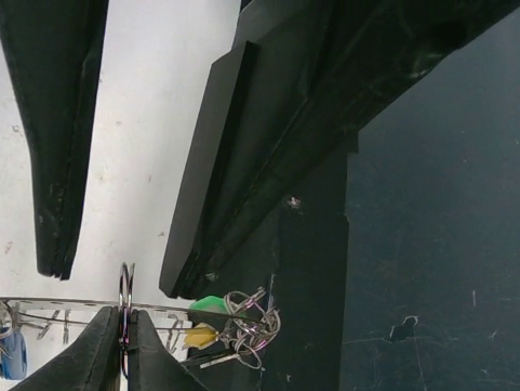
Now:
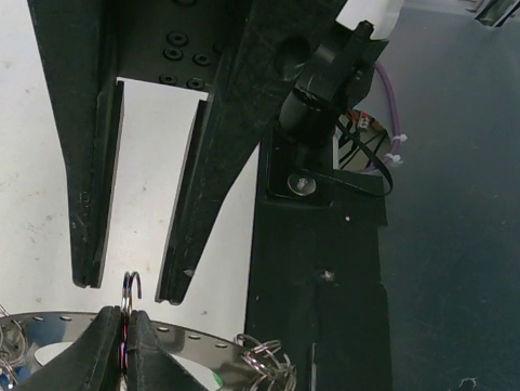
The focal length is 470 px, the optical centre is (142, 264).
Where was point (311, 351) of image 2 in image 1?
[270, 282]
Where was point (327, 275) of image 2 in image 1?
[293, 202]
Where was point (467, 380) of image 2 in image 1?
[410, 318]
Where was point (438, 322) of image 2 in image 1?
[392, 259]
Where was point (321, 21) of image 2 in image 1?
moved
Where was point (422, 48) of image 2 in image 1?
out of view
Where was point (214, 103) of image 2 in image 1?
moved
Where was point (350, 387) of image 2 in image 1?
[304, 320]
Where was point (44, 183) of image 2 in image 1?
out of view
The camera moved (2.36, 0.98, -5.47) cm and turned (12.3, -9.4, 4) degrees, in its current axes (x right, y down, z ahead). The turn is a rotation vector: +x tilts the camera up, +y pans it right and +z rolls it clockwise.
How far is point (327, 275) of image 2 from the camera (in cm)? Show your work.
Match in image 1: (293, 202)
Lens distortion: small
Without the rotation = (293, 202) rotated by (-12.3, 9.4, -4) degrees = (381, 289)
Disparity in x = 381 - 327 = 54 px
Pixels from centre = 381 - 142 = 239 px
Depth = (focal length · move right - pixels from centre · move ahead) / disparity = (470 · 2.36 - 239 · (-5.47)) / 54 = (1109.2 - (-1307.33)) / 54 = 2416.53 / 54 = 44.8 cm
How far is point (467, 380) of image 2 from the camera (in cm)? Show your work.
Match in image 1: (410, 318)
Lens distortion: small
Without the rotation = (410, 318) rotated by (-12.3, 9.4, -4) degrees = (549, 413)
Disparity in x = 549 - 467 = 82 px
Pixels from centre = 549 - 142 = 407 px
Depth = (focal length · move right - pixels from centre · move ahead) / disparity = (470 · 2.36 - 407 · (-5.47)) / 82 = (1109.2 - (-2226.29)) / 82 = 3335.49 / 82 = 40.7 cm
